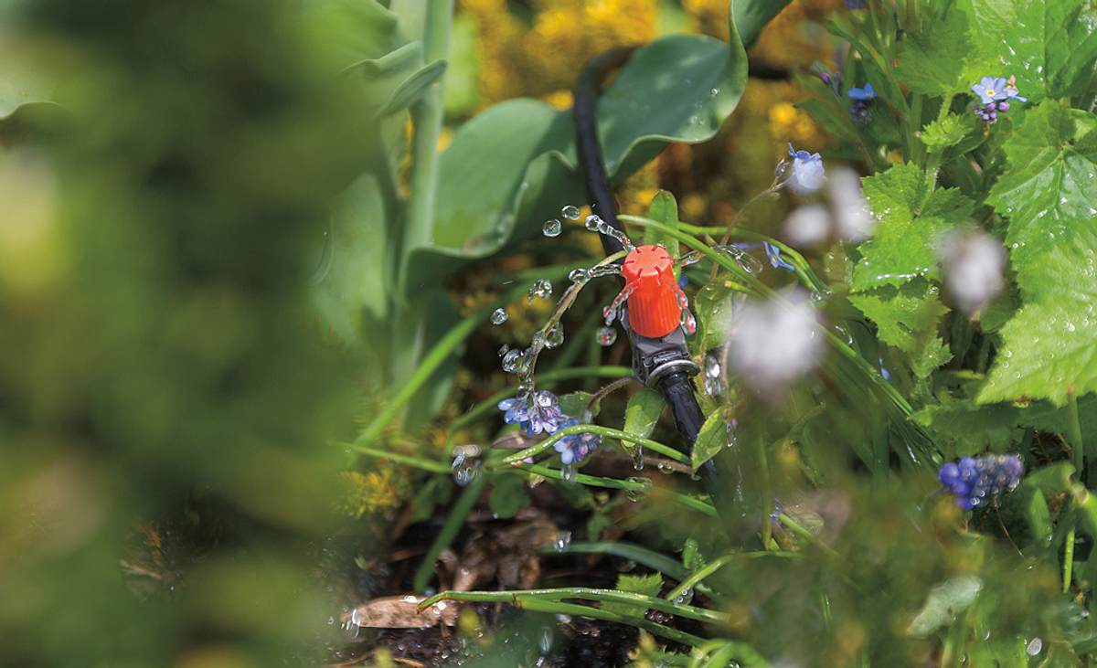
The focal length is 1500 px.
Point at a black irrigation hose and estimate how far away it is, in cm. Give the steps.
Pixel: (609, 212)
Opposite edges: (582, 70), (730, 527)
Size in the image = sqrt((730 - 582)^2 + (527 - 70)^2) = 480 px
Real size: about 13.8 cm
Depth = focal length * real size / size in the image = 1500 * 13.8 / 480 = 43.1 cm
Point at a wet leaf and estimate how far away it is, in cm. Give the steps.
Pixel: (401, 613)
Opposite edges: (344, 614), (456, 612)
Size in the image = sqrt((456 - 344)^2 + (614 - 612)^2) = 112 px
Real size: about 3.0 cm
Depth = focal length * real size / size in the image = 1500 * 3.0 / 112 = 40.2 cm
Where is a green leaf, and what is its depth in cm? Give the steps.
Pixel: (541, 143)
Opposite edges: (410, 259), (741, 52)
Size in the image = sqrt((741 - 410)^2 + (259 - 52)^2) = 390 px
Real size: about 12.8 cm
Depth = focal length * real size / size in the image = 1500 * 12.8 / 390 = 49.2 cm
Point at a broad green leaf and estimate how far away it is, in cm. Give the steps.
Pixel: (905, 227)
Opposite edges: (876, 286), (923, 174)
Size in the image = sqrt((923 - 876)^2 + (286 - 174)^2) = 121 px
Real size: about 3.0 cm
Depth = focal length * real size / size in the image = 1500 * 3.0 / 121 = 37.2 cm
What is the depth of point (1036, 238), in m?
0.360
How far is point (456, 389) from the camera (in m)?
0.512
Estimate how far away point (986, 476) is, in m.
0.343
